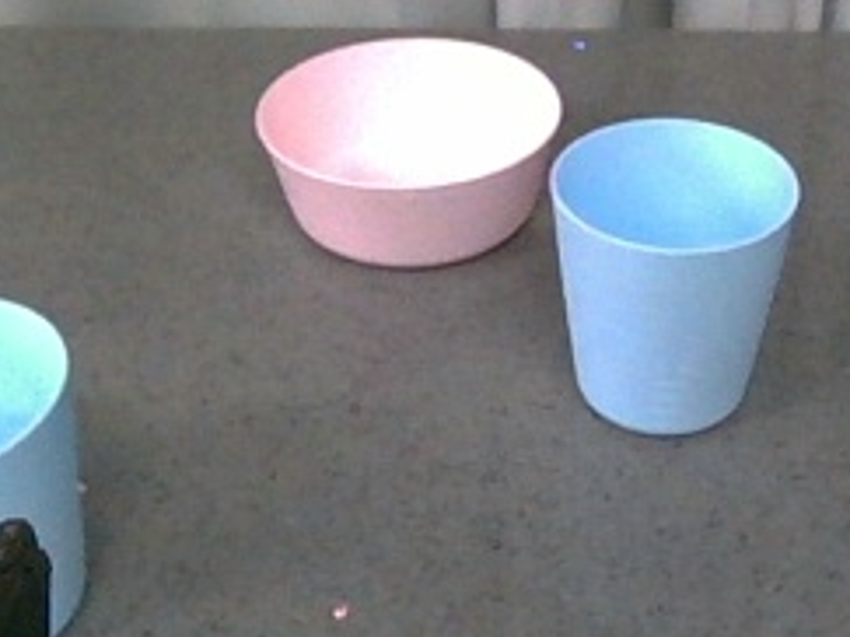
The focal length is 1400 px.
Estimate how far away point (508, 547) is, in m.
0.42
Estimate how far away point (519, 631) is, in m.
0.39
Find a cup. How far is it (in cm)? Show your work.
Pixel: (669, 208)
Opposite edges: (675, 120), (675, 432)
Size in pixels = 432 - 120 = 312 px
Actual size ≈ 10.3 cm
Depth = focal length × actual size / size in pixels = 1400 × 10.3 / 312 = 46.2 cm
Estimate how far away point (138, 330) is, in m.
0.51
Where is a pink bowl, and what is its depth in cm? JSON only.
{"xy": [407, 145], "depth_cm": 60.5}
